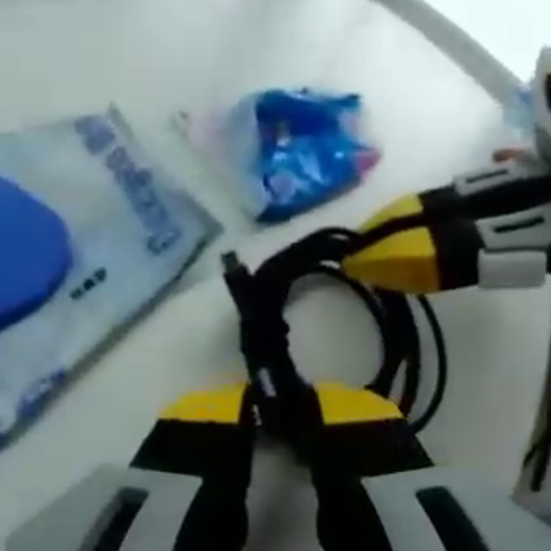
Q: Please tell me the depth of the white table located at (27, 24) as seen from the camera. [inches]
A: Looks like 8.1in.
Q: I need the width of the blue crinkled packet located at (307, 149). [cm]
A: roughly 7.4cm
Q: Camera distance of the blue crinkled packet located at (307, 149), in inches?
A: It's roughly 8.9in from the lens.
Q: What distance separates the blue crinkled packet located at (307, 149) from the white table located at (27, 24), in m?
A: About 0.261m, straight-line.
